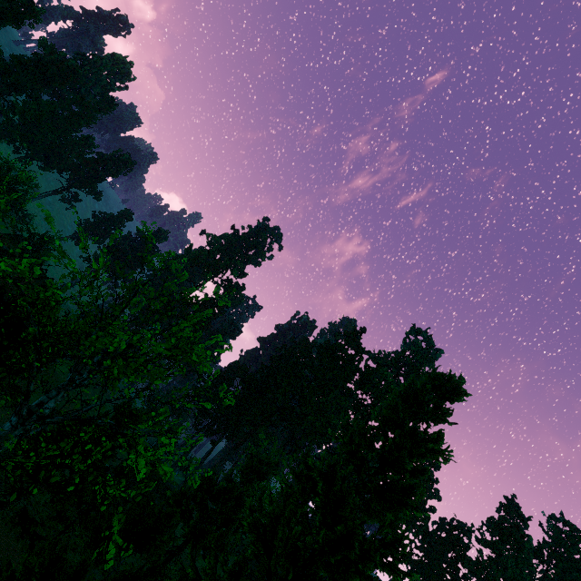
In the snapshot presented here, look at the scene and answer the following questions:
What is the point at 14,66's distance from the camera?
5994cm

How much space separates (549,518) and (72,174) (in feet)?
406

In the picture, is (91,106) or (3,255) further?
(91,106)

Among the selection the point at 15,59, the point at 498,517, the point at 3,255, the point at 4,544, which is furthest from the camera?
the point at 15,59

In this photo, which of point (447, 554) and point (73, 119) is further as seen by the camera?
point (73, 119)

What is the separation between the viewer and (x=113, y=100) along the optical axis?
6962cm

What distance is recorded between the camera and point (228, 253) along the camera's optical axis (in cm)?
7131

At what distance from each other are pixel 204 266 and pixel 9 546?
167 ft

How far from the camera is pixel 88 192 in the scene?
74188 mm

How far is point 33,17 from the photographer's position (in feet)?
194

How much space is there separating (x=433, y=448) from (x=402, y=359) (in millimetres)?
46244

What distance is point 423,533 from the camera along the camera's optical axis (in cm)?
5119

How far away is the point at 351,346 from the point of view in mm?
57375

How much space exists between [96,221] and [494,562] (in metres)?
106

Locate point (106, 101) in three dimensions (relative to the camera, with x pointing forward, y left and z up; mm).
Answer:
(68688, 43466, 44754)

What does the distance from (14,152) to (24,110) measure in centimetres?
950

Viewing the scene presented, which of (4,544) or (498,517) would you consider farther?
(498,517)

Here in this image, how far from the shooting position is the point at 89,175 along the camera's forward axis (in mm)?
72625

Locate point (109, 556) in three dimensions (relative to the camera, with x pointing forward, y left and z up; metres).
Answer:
(6.64, 4.14, -6.09)

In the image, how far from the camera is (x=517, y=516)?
4881 centimetres

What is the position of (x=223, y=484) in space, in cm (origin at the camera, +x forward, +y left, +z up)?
(2192, 504, -1463)

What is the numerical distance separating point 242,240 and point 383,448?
66.9 m

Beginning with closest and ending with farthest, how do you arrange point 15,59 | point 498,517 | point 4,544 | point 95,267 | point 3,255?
point 95,267 → point 4,544 → point 3,255 → point 498,517 → point 15,59
